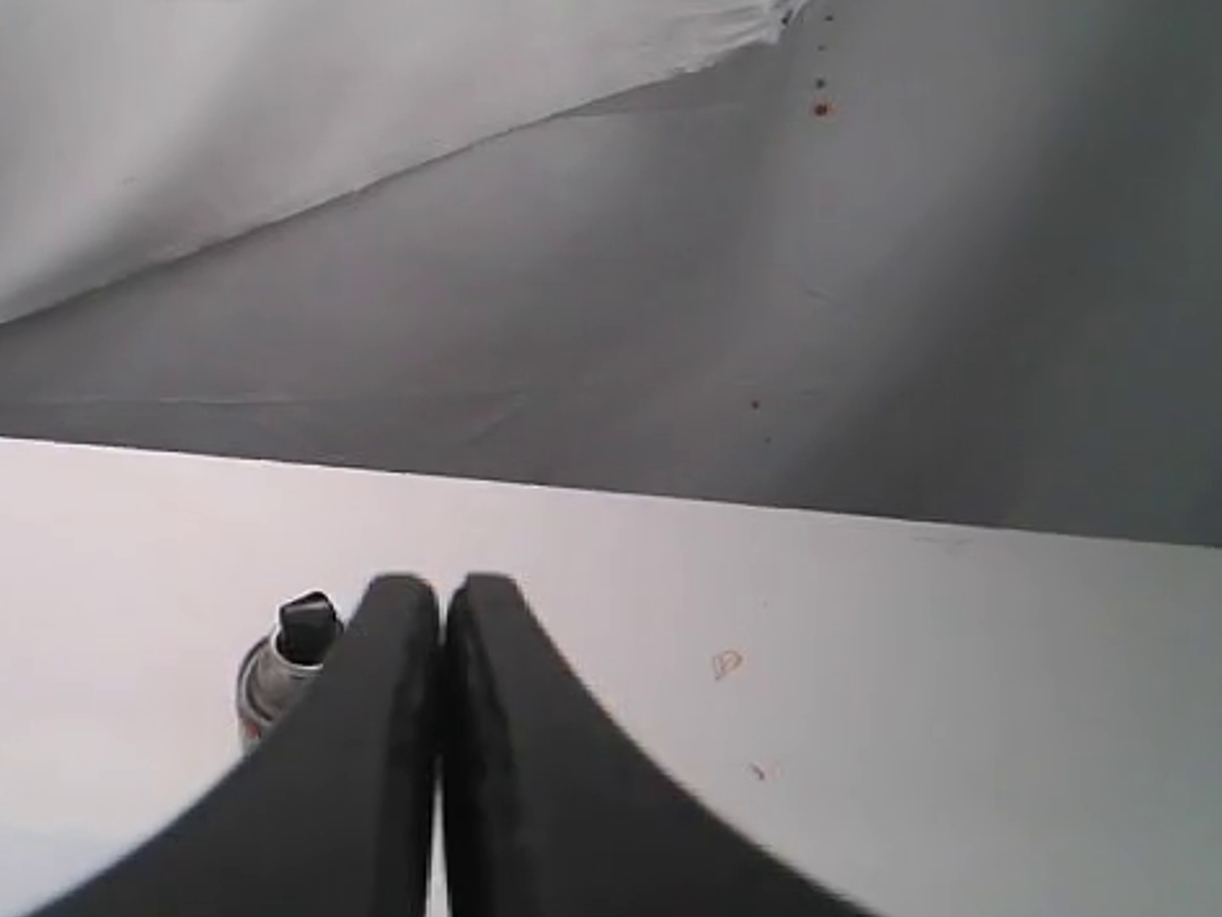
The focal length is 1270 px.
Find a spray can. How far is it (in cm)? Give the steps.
Position in the image: (280, 667)
Endpoints: (239, 725), (330, 599)
Span in the image = √((330 - 239)² + (725 - 599)²) = 155 px
Physical span ≈ 5.6 cm
Distance = focal length × physical span / span in the image = 1270 × 5.6 / 155 = 45.9 cm
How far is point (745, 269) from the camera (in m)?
1.001
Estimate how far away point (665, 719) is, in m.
0.622
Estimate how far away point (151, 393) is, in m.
1.146
